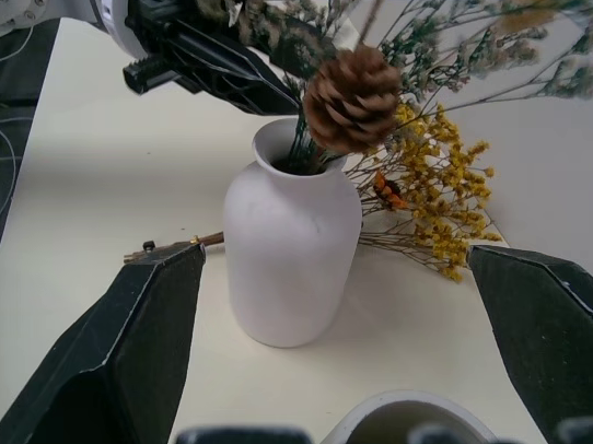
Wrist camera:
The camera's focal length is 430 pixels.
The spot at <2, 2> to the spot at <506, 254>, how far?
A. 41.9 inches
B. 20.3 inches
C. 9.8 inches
C.
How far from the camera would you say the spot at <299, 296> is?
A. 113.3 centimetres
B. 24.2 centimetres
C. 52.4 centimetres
B.
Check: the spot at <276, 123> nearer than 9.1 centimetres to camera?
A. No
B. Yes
A.
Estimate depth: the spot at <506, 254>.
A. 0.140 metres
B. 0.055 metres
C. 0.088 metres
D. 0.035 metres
C.
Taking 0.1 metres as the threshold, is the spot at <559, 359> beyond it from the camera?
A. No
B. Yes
A.
